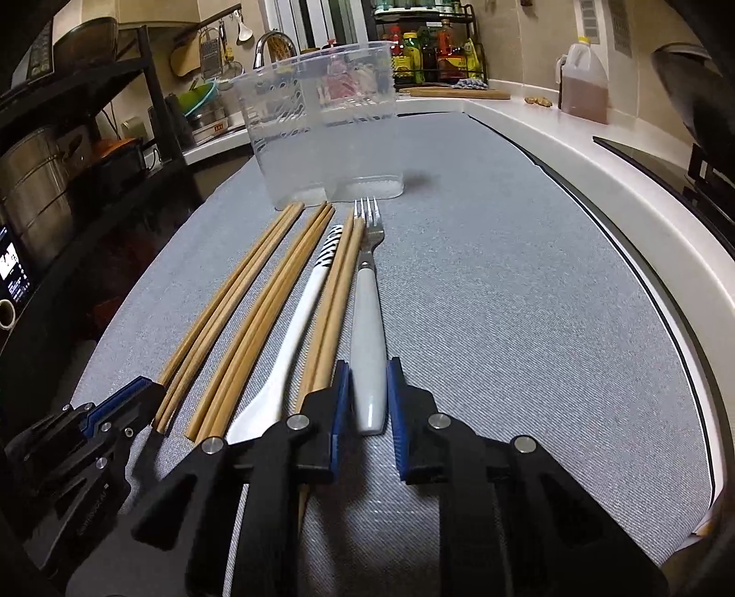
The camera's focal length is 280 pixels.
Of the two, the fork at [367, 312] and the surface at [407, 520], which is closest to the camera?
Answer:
It's the surface at [407, 520].
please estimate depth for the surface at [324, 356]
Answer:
13.9 cm, roughly.
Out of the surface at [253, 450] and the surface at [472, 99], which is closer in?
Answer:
The surface at [253, 450], it seems.
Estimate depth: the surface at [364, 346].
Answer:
The surface at [364, 346] sits about 13.6 cm away.
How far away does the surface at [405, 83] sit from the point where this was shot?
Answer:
The surface at [405, 83] sits about 82.0 cm away.
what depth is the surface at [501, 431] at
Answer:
It's about 10.1 cm away.
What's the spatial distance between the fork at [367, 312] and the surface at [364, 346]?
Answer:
2.3 cm or so.
